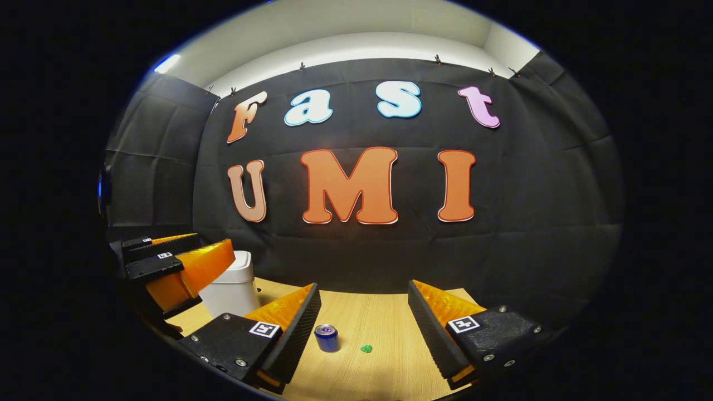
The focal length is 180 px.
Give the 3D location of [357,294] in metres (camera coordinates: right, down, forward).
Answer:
(0.003, 0.460, 0.727)

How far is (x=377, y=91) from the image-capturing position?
63.8 centimetres

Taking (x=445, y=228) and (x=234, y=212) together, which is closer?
(x=445, y=228)

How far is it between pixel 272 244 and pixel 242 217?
214mm

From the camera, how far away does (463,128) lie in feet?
1.963

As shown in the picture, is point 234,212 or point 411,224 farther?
point 234,212

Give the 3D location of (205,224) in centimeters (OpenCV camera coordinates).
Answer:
(-86.3, 12.2, 74.0)

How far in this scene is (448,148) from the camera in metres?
0.608

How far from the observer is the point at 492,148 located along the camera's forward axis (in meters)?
0.586

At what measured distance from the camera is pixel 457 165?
605mm

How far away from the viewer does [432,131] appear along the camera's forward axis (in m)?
0.612

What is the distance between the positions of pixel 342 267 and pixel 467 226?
551mm

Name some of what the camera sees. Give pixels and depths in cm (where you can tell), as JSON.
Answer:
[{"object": "desktop", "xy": [390, 334], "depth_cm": 43.1}, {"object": "can", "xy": [327, 337], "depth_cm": 31.8}, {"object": "paper", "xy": [366, 349]}, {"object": "bin", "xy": [231, 289], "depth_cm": 34.7}]

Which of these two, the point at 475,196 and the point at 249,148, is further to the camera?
the point at 249,148

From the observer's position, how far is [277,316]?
8.6cm

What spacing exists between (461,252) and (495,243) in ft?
0.613

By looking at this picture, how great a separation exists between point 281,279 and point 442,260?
765 mm

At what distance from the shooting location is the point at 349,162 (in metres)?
0.637
